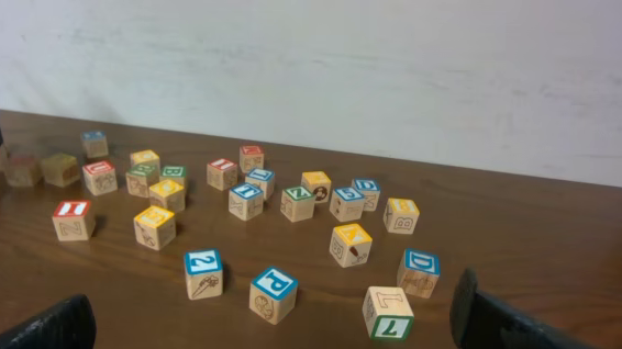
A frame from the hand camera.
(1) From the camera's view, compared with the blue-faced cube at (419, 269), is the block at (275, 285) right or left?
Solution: left
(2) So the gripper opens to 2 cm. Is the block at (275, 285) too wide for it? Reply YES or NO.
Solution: YES
